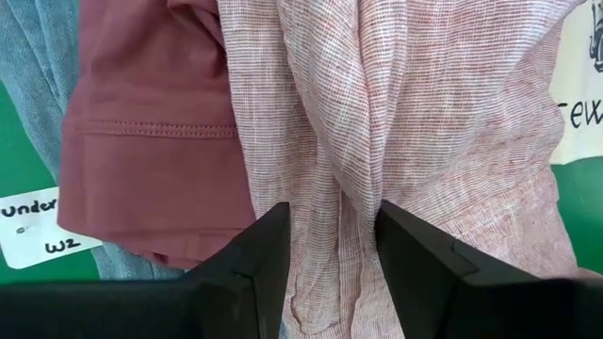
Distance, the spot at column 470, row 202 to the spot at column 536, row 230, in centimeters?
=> 4.9 centimeters
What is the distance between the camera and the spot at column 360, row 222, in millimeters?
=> 107 millimeters
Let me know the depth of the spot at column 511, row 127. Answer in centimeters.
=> 13.1 centimeters
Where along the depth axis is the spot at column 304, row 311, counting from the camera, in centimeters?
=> 12.8 centimeters
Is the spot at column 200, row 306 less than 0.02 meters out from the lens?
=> no
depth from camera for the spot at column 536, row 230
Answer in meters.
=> 0.154 meters
